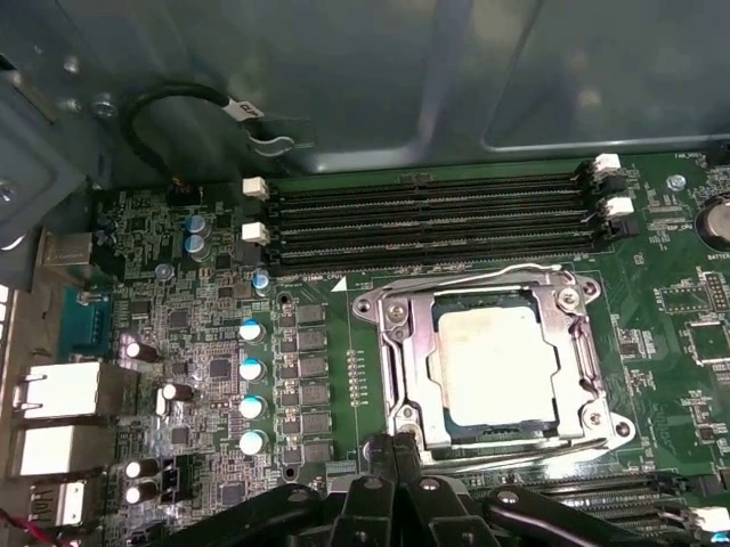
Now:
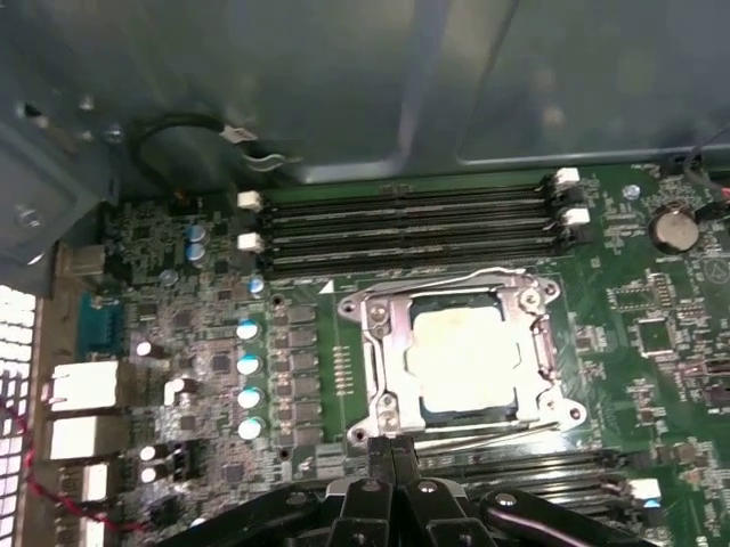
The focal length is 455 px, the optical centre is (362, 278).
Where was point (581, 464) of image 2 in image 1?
[632, 488]
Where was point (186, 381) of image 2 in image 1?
[179, 387]
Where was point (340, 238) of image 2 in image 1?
[354, 231]
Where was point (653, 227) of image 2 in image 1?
[702, 220]
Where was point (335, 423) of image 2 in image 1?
[348, 438]
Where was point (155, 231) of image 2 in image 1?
[151, 223]
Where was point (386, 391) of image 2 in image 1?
[406, 401]
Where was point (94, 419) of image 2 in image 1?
[71, 429]
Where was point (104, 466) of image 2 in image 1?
[81, 485]
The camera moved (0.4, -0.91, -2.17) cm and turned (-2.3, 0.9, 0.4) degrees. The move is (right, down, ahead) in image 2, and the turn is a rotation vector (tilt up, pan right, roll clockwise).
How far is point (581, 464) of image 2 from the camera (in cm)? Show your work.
Match in image 1: (632, 488)
Lens distortion: small
Without the rotation = (632, 488) rotated by (2.3, -0.9, -0.4) degrees = (619, 463)
Parallax in x = 619 − 581 = 38 px
Pixels from centre = 619 − 362 = 257 px
Depth = (focal length × move right − pixels from centre × move ahead) / parallax = (455 × 0.4 − 257 × (-2.17)) / 38 = (182 − (-557.69)) / 38 = 739.69 / 38 = 19.5 cm
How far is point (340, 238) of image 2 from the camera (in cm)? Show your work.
Match in image 1: (354, 231)
Lens distortion: small
Without the rotation = (354, 231) rotated by (2.3, -0.9, -0.4) degrees = (346, 213)
Parallax in y = 213 − 238 = -25 px
Pixels from centre = 213 − 278 = -65 px
Depth = (focal length × move down − pixels from centre × move ahead) / parallax = (455 × (-0.91) − (-65) × (-2.17)) / (-25) = (-414.05 − 141.05) / (-25) = -555.1 / (-25) = 22.2 cm
